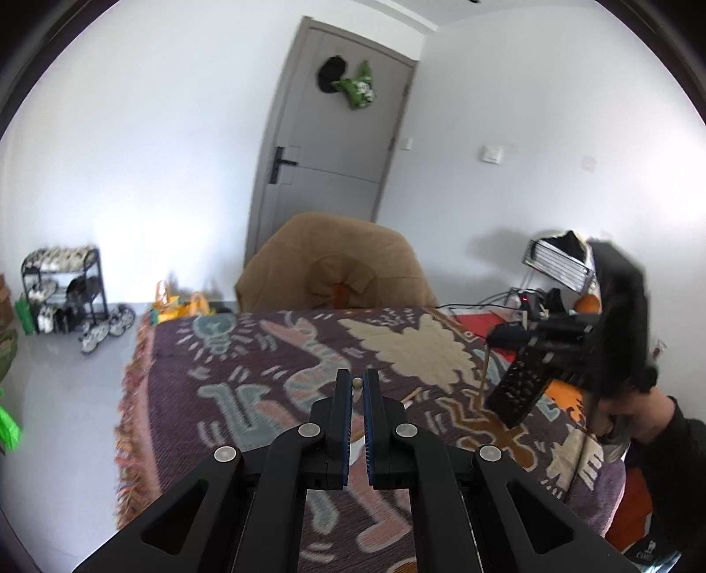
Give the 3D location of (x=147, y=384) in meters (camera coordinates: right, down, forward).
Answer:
(-0.273, 0.102, 0.270)

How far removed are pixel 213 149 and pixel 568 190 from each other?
169.4 cm

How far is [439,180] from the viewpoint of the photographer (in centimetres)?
131.7

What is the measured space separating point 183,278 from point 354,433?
1.610 m

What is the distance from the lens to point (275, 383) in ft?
1.169

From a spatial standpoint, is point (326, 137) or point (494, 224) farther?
point (326, 137)

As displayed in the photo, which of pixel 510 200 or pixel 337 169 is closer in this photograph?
pixel 510 200

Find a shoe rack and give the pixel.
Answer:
[62, 287]

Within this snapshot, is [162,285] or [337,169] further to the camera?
[337,169]

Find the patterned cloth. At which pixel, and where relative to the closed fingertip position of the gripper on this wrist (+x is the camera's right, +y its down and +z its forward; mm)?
[265, 375], offset (-128, 63, 234)

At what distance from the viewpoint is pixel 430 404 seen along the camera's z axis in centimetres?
39.1

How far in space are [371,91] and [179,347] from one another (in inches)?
66.45

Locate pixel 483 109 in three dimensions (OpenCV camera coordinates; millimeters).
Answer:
(640, -985, 982)

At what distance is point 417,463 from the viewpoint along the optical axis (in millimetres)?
61

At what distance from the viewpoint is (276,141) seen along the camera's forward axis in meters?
1.299

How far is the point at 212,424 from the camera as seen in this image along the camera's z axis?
0.866ft

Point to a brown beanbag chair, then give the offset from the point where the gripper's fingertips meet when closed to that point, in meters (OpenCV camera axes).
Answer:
(336, 269), offset (-0.055, -0.140, 0.635)

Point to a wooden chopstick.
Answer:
[358, 385]

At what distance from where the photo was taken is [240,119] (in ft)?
3.730

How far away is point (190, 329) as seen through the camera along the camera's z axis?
39.9cm

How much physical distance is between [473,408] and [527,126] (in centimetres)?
117.2
